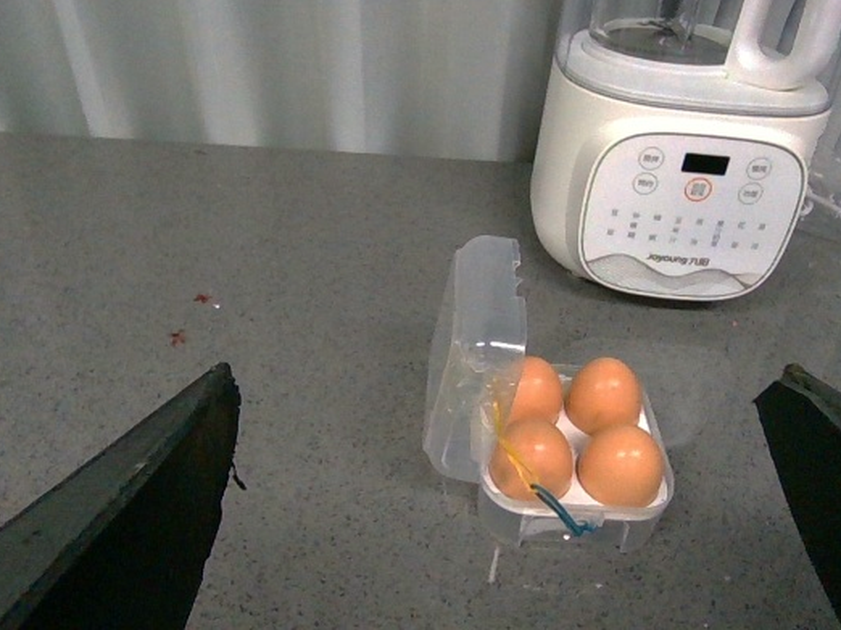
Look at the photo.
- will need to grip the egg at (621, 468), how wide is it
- 0.041 meters.
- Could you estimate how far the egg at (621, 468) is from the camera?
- 0.313 meters.
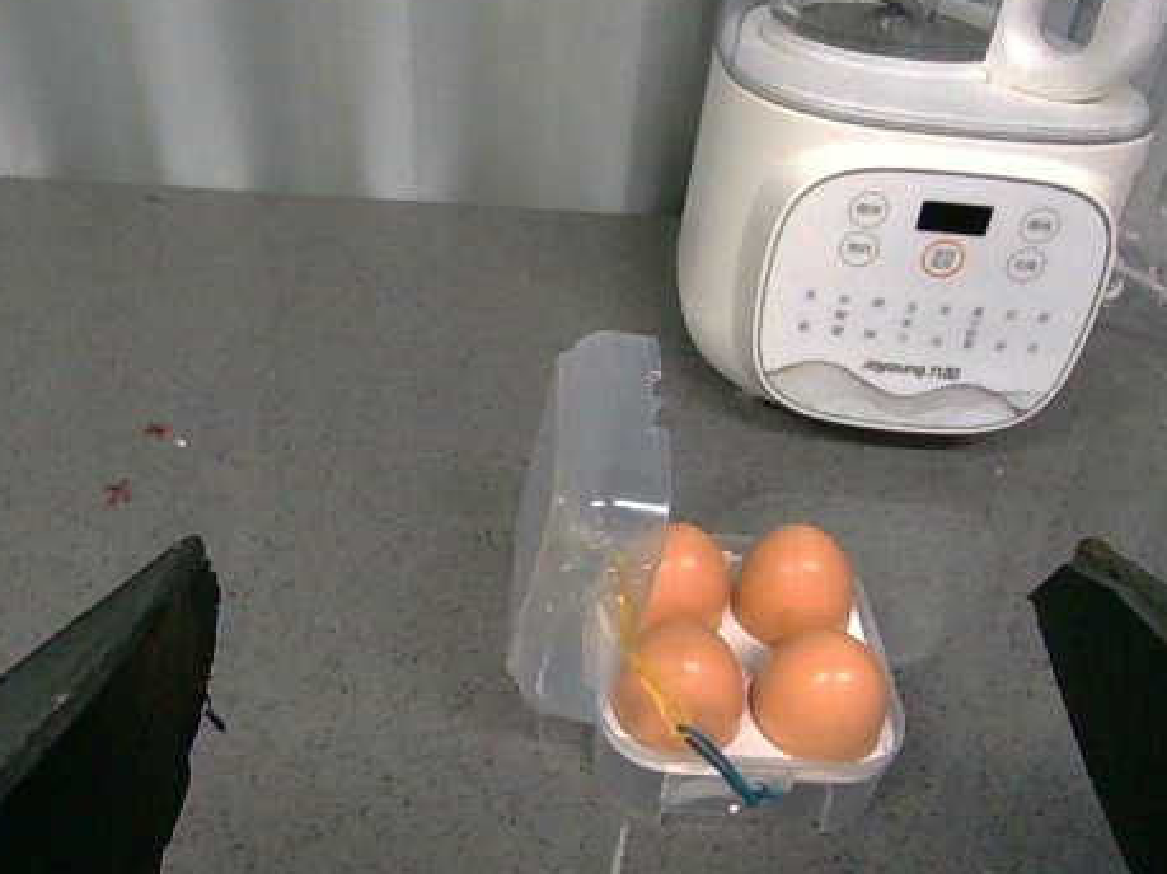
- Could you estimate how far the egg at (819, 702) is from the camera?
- 0.312 meters.
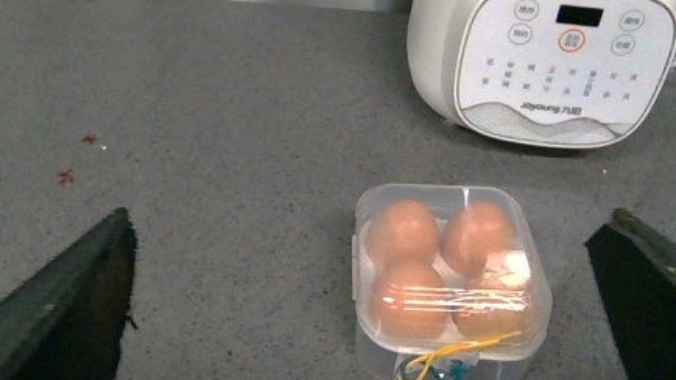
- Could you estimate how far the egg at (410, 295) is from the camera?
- 0.310 meters.
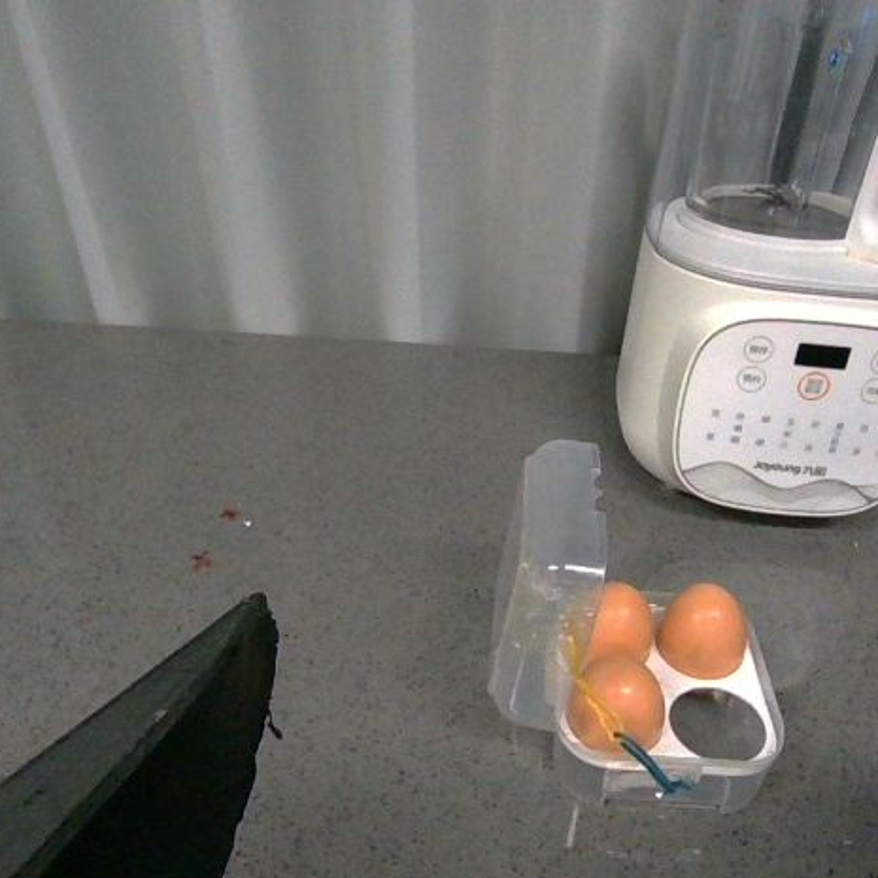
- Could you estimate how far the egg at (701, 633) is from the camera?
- 0.351 meters.
